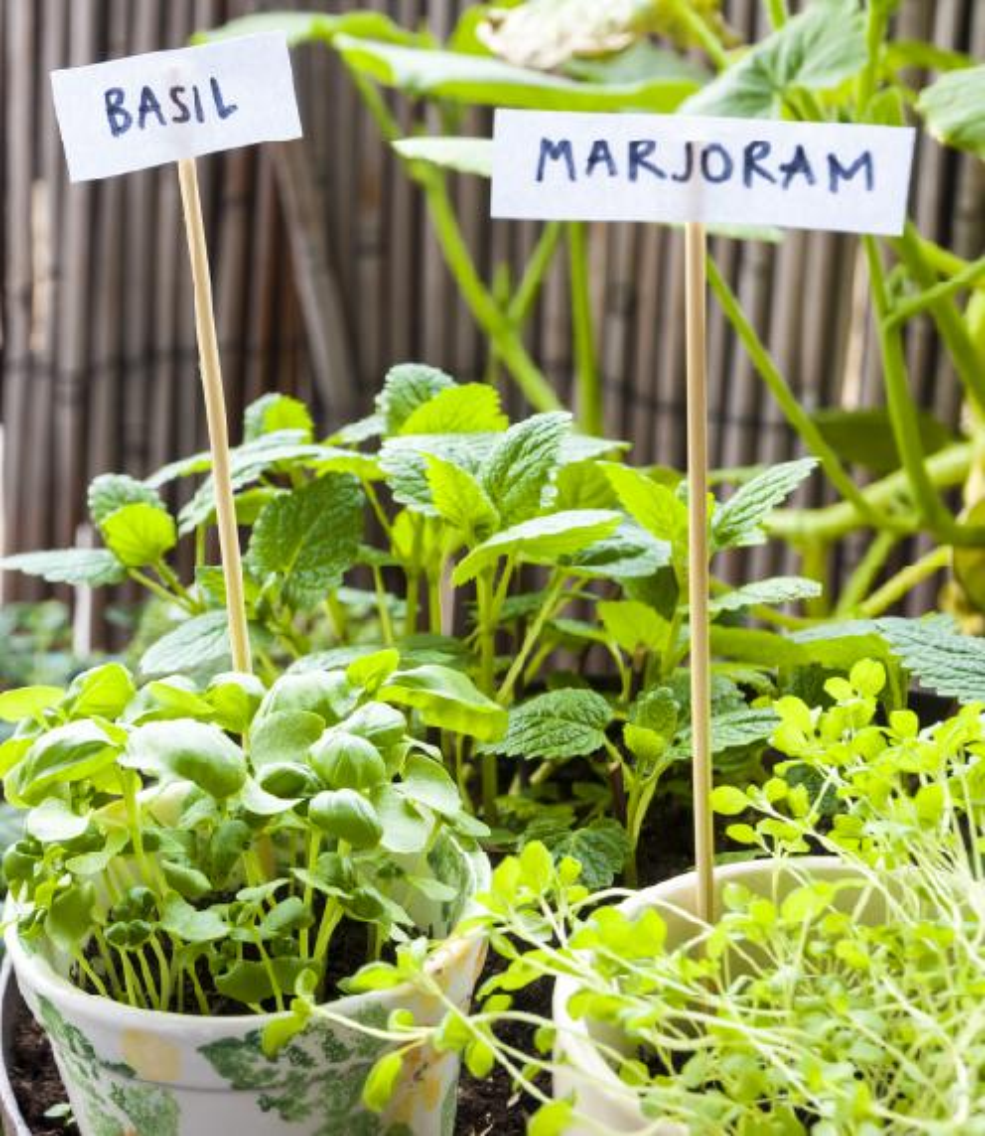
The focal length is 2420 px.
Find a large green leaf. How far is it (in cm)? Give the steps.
Position in the image: (503, 80)
Endpoints: (340, 52), (682, 100)
Size in the image = sqrt((682 - 340)^2 + (100 - 52)^2) = 345 px
Actual size: about 10.7 cm
Distance = focal length * actual size / size in the image = 2420 * 10.7 / 345 = 75.1 cm
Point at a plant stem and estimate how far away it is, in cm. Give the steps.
Position in the image: (902, 404)
Endpoints: (866, 237), (934, 531)
Size in the image = sqrt((934 - 866)^2 + (531 - 237)^2) = 302 px
Actual size: about 8.6 cm
Distance = focal length * actual size / size in the image = 2420 * 8.6 / 302 = 68.9 cm
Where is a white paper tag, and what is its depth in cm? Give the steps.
Position in the image: (700, 171)
Endpoints: (493, 163), (910, 175)
Size in the image = sqrt((910 - 493)^2 + (175 - 163)^2) = 417 px
Actual size: about 7.7 cm
Distance = focal length * actual size / size in the image = 2420 * 7.7 / 417 = 44.7 cm
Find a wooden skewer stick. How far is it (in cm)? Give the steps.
Position in the image: (698, 568)
Endpoints: (692, 223), (709, 920)
Size in the image = sqrt((709 - 692)^2 + (920 - 223)^2) = 697 px
Actual size: about 12.9 cm
Distance = focal length * actual size / size in the image = 2420 * 12.9 / 697 = 44.8 cm
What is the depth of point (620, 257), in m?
0.958
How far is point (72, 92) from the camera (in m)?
0.473
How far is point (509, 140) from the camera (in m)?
0.450
